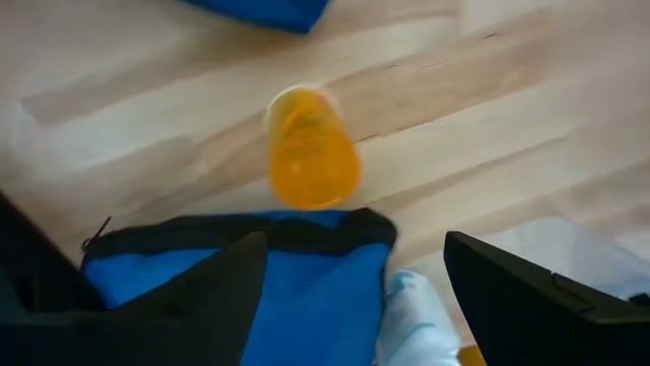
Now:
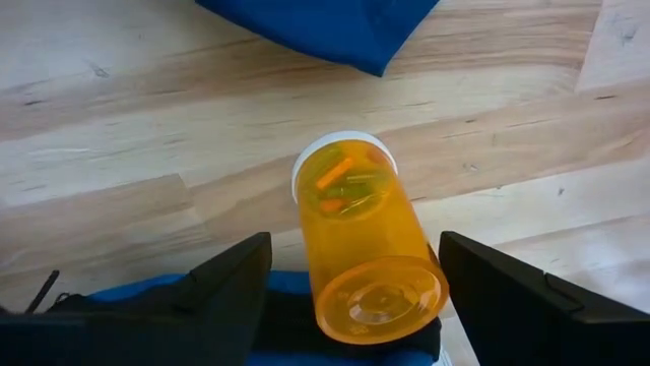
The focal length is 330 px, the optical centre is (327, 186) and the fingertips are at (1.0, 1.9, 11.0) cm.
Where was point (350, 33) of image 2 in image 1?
[278, 4]
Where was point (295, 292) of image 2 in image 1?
[281, 218]
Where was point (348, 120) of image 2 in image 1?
[299, 77]
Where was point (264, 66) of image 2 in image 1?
[234, 44]
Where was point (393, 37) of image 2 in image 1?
[314, 8]
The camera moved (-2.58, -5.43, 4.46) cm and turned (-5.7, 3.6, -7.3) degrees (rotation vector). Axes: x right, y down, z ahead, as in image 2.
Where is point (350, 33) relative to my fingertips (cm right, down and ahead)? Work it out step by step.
In image 1: (278, 4)
Lens distortion: small
With the camera's turn undone = (278, 4) rotated by (5.7, -3.6, 7.3) degrees = (280, -50)
Disparity in y = -50 − 33 = -83 px
Pixels from centre = -50 − 186 = -236 px
Depth = (focal length × move down − pixels from centre × move ahead) ÷ disparity = (330 × (-5.43) − (-236) × 4.46) ÷ (-83) = (-1791.9 − (-1052.56)) ÷ (-83) = -739.34 ÷ (-83) = 8.9 cm
Right of the camera = (x − centre x) × depth ÷ focal length = (350 − 327) × 8.9 ÷ 330 = 0.6 cm
Down from the camera = (y − centre y) × depth ÷ focal length = (33 − 186) × 8.9 ÷ 330 = -4.1 cm
From the fingertips = (right, down, depth) − fingertips = (0.6, -4.1, 8.9) − (1.0, 1.9, 11.0) = (-0.4, -6.0, -2.1) cm
Is that point where the fingertips would close? no
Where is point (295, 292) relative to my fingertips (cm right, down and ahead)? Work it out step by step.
In image 1: (281, 218)
Lens distortion: small
With the camera's turn undone = (281, 218) rotated by (5.7, -3.6, 7.3) degrees = (258, 178)
Disparity in y = 178 − 292 = -114 px
Pixels from centre = 178 − 186 = -8 px
Depth = (focal length × move down − pixels from centre × move ahead) ÷ disparity = (330 × (-5.43) − (-8) × 4.46) ÷ (-114) = (-1791.9 − (-35.68)) ÷ (-114) = -1756.22 ÷ (-114) = 15.4 cm
Right of the camera = (x − centre x) × depth ÷ focal length = (295 − 327) × 15.4 ÷ 330 = -1.5 cm
Down from the camera = (y − centre y) × depth ÷ focal length = (292 − 186) × 15.4 ÷ 330 = 4.9 cm
From the fingertips = (right, down, depth) − fingertips = (-1.5, 4.9, 15.4) − (1.0, 1.9, 11.0) = (-2.5, 3.0, 4.4) cm
Is that point where the fingertips would close? no
